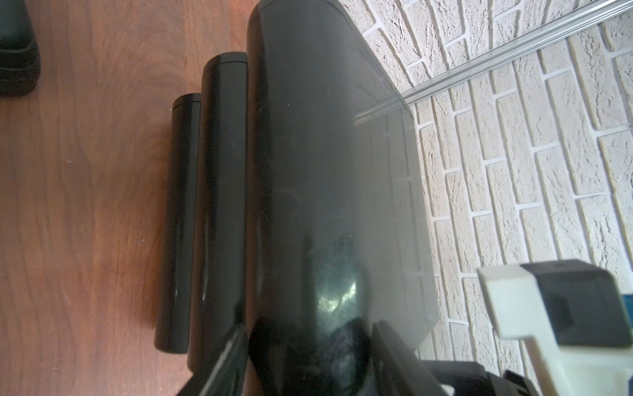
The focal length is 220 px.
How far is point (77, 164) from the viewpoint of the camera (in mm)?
166

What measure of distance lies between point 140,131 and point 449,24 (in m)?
0.63

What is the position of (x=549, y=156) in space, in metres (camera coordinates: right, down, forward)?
(0.534, -0.099, 0.496)

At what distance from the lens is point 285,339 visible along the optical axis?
0.07 meters

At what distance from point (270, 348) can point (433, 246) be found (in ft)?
2.19

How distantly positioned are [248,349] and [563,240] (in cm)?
68.1

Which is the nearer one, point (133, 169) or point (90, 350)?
point (90, 350)

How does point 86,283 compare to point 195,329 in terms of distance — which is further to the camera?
point 86,283

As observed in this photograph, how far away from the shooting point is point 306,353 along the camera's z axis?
0.07m

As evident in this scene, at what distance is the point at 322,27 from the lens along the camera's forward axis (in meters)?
0.11

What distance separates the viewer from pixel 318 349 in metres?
0.07

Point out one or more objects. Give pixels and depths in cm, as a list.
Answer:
- glossy black shell (326,172): 9.1 cm

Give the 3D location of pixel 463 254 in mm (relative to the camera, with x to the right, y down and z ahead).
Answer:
(398, 126, 582)

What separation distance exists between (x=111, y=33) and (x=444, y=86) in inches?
28.50

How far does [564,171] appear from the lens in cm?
47.8

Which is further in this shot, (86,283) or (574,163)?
(574,163)

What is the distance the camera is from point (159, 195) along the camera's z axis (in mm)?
204

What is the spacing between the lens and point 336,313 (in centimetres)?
7.4
